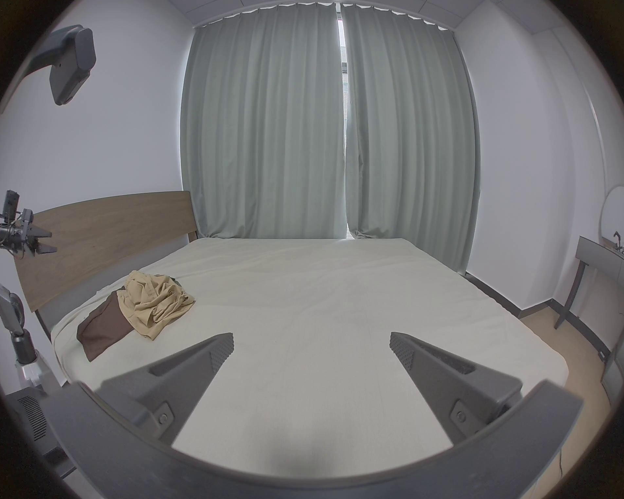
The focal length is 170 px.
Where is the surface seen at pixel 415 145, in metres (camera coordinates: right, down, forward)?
(0.870, -0.872, 1.156)

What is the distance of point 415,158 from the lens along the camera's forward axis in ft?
3.92

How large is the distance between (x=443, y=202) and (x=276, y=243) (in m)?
1.51

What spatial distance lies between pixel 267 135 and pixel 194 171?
753 mm

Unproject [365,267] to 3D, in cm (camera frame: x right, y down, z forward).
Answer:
(27.8, 9.3, 86.0)

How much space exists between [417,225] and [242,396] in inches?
65.42

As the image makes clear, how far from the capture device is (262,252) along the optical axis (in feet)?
3.65

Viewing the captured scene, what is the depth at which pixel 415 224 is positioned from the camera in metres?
1.39

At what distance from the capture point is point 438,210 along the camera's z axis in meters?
1.31

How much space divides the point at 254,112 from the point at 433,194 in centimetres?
169.0

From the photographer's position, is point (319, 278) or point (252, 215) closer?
point (319, 278)

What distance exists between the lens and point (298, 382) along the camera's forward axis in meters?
0.30

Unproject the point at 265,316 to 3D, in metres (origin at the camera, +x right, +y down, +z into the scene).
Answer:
(-0.148, 0.214, 0.511)

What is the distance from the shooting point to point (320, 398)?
0.27m

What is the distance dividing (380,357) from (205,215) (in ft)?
5.64

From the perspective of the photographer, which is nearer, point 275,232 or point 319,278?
point 319,278

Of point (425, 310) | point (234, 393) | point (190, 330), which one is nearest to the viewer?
point (234, 393)

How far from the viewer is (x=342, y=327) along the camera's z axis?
457 mm

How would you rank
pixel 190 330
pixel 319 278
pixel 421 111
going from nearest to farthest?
pixel 190 330, pixel 319 278, pixel 421 111

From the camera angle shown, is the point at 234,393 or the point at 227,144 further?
the point at 227,144

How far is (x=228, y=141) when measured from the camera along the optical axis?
121.8 centimetres

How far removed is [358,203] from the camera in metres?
1.36

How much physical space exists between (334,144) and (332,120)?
20.9 cm
